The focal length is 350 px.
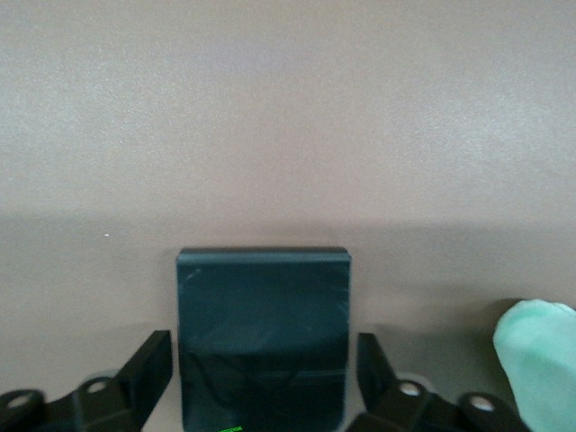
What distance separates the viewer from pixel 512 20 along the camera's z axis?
15.3cm

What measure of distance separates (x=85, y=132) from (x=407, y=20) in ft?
0.486

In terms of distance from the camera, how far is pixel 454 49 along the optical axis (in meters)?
0.153

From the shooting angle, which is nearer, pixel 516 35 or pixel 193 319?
pixel 193 319

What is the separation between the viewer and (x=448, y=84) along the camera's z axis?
0.506 ft

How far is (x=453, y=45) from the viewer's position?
0.501ft

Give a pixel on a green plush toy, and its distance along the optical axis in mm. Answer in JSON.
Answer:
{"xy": [538, 361], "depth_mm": 138}

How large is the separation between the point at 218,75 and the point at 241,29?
22 millimetres

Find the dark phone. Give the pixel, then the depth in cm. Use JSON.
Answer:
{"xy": [264, 307], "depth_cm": 13.6}

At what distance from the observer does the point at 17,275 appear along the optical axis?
6.05 inches

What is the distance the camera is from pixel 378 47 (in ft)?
0.496

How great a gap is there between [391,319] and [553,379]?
6.3 centimetres

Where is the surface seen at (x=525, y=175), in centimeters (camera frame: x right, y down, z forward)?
(10.9, -2.0, 16.0)

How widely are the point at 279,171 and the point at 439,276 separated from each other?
90mm

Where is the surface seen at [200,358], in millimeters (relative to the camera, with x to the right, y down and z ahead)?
(-35, 55, 135)

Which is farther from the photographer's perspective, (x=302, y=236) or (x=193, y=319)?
(x=302, y=236)

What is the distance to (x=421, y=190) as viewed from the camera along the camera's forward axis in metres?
0.158

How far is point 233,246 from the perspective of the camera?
15.7 cm
